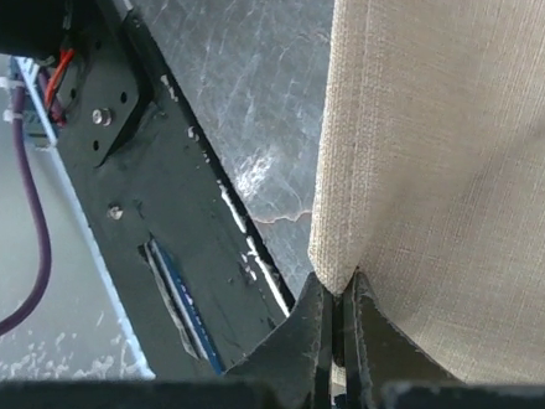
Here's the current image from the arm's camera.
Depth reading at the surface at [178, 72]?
11.2 in
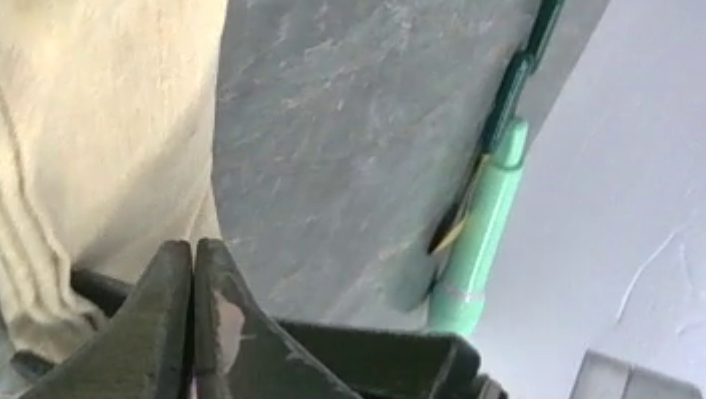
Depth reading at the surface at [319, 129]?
15.4 in
